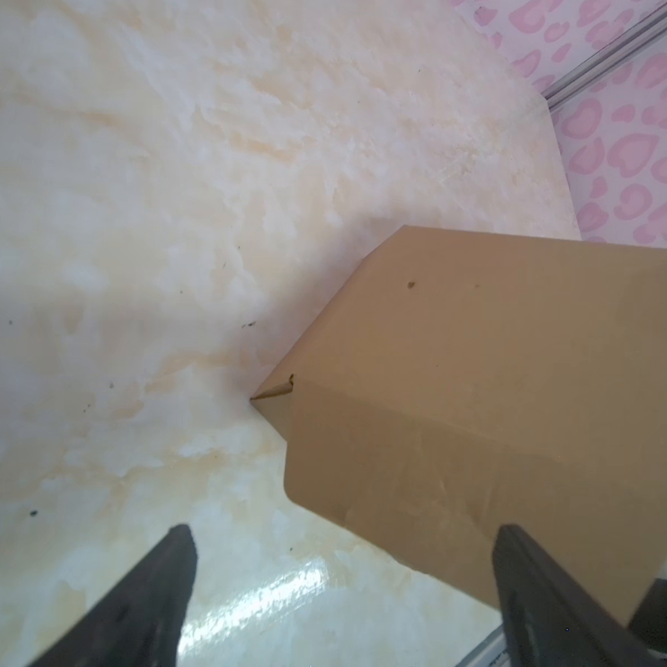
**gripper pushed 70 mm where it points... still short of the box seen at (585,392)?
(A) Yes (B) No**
B

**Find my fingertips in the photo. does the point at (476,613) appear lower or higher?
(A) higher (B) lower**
B

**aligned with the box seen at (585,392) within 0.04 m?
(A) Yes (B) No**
B

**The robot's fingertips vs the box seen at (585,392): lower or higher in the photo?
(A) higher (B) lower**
B

